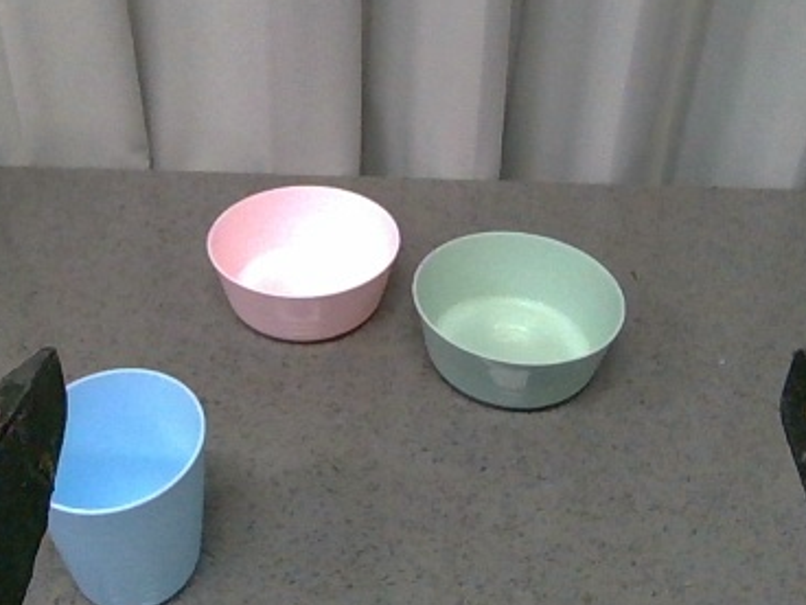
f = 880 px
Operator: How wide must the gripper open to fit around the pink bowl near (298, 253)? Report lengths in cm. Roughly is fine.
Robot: The pink bowl near (298, 253) is roughly 11 centimetres across.
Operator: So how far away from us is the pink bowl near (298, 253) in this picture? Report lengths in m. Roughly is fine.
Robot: The pink bowl near (298, 253) sits 0.60 metres from the camera.
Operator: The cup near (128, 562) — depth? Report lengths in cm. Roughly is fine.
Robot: The cup near (128, 562) has a depth from the camera of 35 centimetres.
